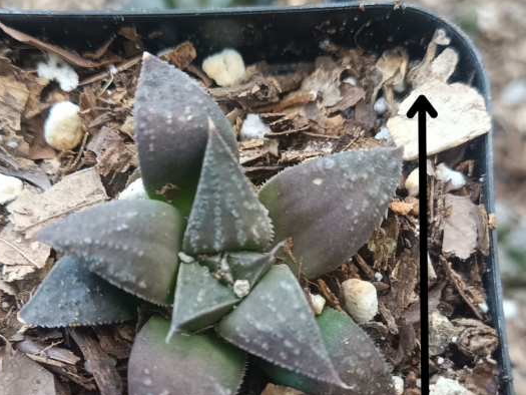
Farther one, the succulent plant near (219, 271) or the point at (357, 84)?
point at (357, 84)
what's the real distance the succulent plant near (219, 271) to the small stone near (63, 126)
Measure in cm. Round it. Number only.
4
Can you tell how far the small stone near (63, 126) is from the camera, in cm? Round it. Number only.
12
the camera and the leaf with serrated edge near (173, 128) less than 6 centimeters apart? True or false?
False
